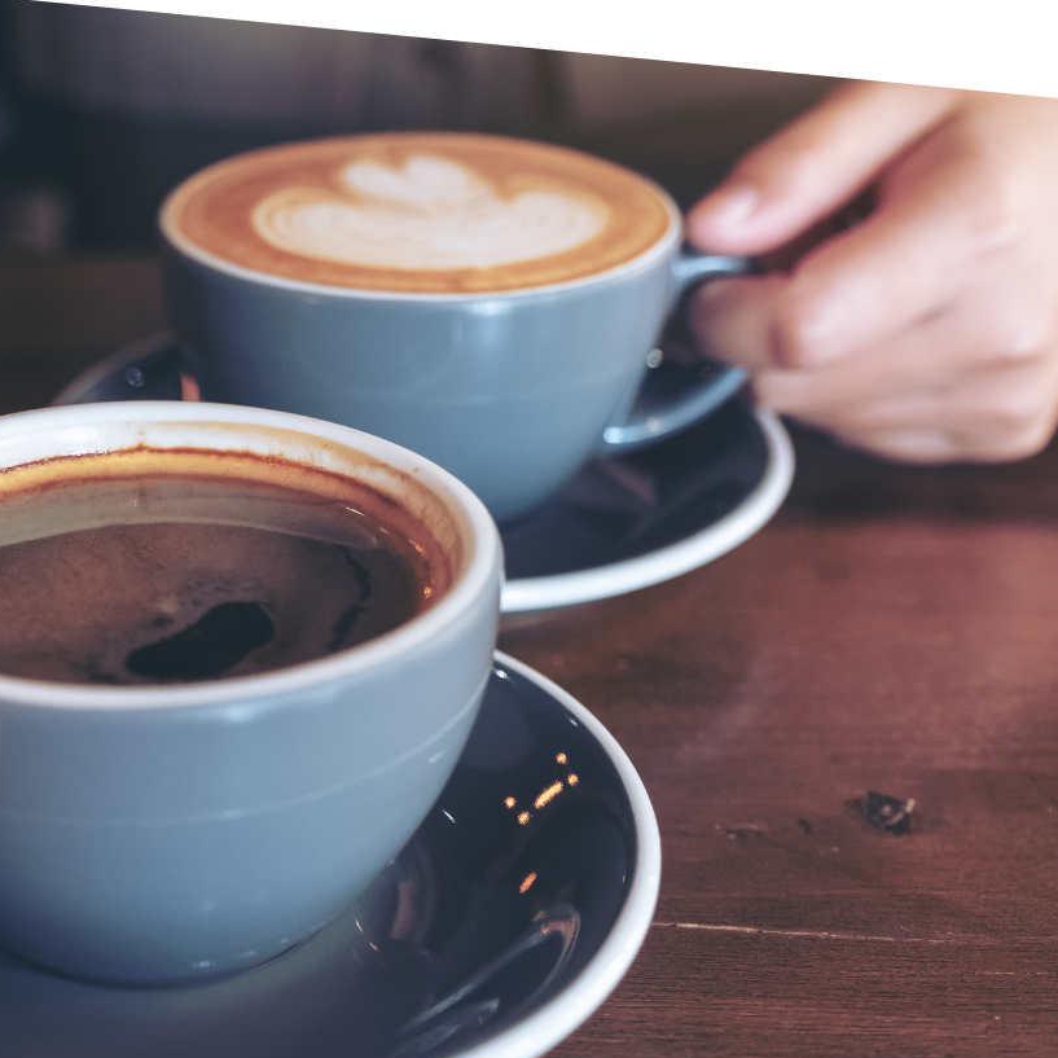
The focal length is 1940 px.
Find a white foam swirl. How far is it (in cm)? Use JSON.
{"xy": [424, 220], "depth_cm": 43.5}
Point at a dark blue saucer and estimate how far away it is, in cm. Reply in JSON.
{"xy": [325, 1000], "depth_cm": 27.2}
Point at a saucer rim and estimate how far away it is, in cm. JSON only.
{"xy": [518, 1035], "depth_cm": 24.4}
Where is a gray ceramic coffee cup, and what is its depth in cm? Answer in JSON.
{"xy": [127, 767], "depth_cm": 24.1}
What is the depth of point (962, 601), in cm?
39.4
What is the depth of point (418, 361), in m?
0.38
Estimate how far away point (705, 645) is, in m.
0.37
